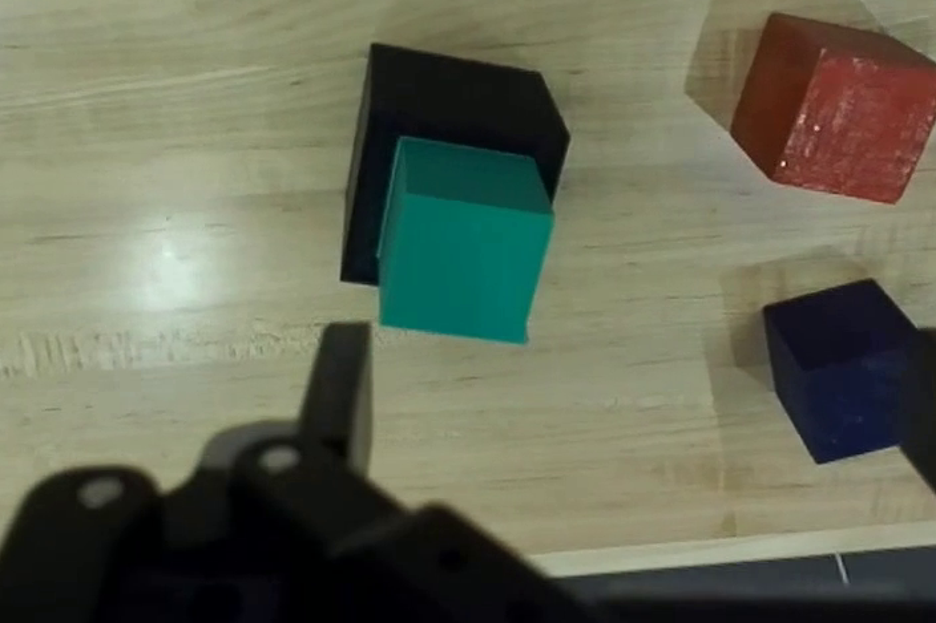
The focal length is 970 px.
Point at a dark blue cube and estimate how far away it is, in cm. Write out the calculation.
Location: (834, 377)
Endpoints: (827, 288), (868, 452)
Apparent size = sqrt((868 - 827)^2 + (452 - 288)^2) = 169 px
Real size ≈ 7.1 cm
Depth = focal length * real size / apparent size = 970 * 7.1 / 169 = 40.8 cm
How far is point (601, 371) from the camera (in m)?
0.44
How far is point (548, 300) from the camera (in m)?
0.42
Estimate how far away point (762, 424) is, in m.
0.46
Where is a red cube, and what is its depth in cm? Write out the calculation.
Location: (864, 124)
Endpoints: (744, 83), (928, 136)
Apparent size = sqrt((928 - 744)^2 + (136 - 83)^2) = 191 px
Real size ≈ 6.8 cm
Depth = focal length * real size / apparent size = 970 * 6.8 / 191 = 34.5 cm
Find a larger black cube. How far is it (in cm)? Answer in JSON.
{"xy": [462, 87], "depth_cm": 34.1}
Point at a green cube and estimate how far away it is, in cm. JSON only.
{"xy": [462, 259], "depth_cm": 27.7}
